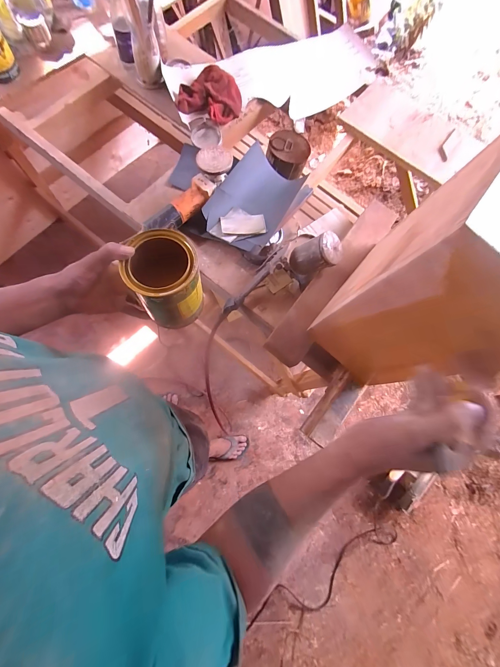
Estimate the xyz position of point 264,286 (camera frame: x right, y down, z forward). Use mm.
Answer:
(31, -121, 693)

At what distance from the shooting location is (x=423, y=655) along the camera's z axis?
3.515 ft

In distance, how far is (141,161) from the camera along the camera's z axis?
162.3 centimetres

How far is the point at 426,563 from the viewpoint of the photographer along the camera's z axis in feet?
3.950

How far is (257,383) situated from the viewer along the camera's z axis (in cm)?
135.2

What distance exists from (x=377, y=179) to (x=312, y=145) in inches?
20.33

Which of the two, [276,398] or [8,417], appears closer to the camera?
[8,417]

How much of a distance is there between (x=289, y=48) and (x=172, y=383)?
4.632 feet

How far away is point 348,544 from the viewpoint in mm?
1200

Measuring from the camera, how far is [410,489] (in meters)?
1.139

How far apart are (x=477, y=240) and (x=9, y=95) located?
1256 mm

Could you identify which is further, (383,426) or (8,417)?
(383,426)

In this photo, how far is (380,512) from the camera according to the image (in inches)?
48.48

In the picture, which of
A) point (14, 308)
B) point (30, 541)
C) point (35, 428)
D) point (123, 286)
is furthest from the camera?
point (123, 286)

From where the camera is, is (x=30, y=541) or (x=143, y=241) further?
(x=143, y=241)

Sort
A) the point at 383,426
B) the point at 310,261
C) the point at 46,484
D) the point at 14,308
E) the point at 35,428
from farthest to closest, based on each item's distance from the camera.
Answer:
the point at 310,261, the point at 14,308, the point at 383,426, the point at 35,428, the point at 46,484

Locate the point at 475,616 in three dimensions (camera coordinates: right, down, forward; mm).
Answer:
(923, 1179, 1122)

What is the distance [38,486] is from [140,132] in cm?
192.1

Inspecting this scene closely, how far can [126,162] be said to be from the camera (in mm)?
1579

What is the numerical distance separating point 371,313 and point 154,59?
0.957 m

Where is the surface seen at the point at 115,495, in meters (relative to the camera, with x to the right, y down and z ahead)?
(-0.118, 0.141, 0.213)

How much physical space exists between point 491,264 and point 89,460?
0.425 m

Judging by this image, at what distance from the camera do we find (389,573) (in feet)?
3.770
